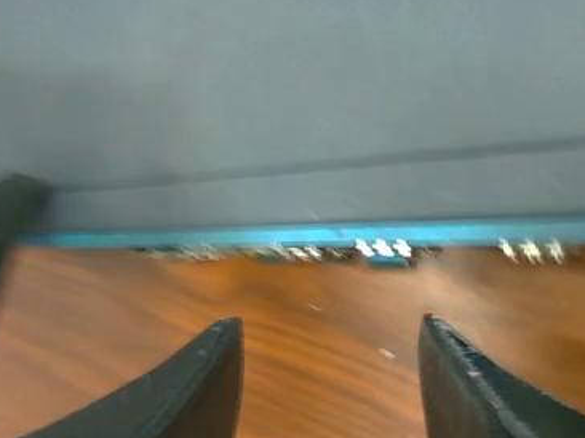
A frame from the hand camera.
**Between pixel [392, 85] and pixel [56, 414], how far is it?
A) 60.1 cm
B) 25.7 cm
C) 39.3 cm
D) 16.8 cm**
B)

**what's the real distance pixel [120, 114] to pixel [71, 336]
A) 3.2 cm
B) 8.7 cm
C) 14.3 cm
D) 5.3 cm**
C)

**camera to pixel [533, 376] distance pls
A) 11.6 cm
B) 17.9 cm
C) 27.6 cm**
B)

